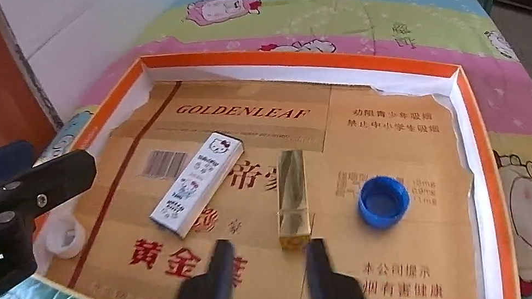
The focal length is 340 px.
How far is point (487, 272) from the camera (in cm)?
16.1
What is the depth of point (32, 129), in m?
0.292
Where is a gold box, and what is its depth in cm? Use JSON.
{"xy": [291, 199], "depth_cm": 19.5}
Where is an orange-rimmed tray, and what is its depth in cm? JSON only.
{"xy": [298, 65], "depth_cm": 28.2}
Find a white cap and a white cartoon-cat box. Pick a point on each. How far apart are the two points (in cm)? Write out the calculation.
White cap: pixel (65, 237), depth ~ 20.5 cm
White cartoon-cat box: pixel (197, 185), depth ~ 21.3 cm
Gap in the image plane ~ 10.8 cm
Depth gap = 21.3 - 20.5 = 0.8 cm
Straight-line distance = sqrt(gap in the image plane**2 + depth gap**2) = sqrt(10.8**2 + 0.8**2) = 10.8 cm
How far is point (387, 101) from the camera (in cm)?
26.9
